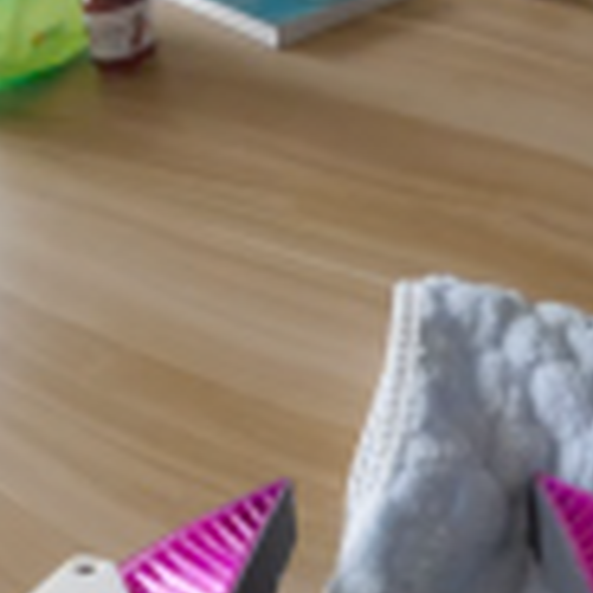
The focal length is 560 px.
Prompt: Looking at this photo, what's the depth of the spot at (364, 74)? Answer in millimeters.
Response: 394

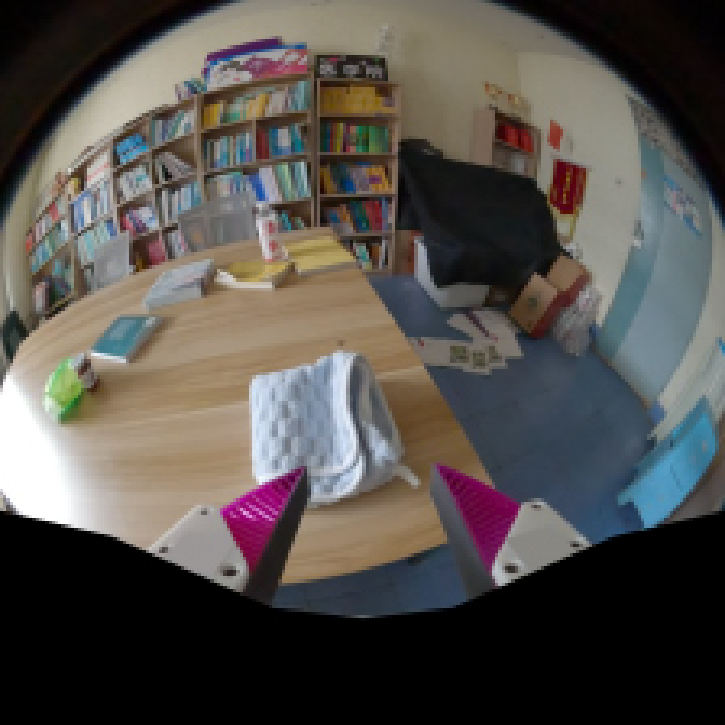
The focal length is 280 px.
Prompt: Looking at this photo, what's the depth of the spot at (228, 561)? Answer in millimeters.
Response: 64

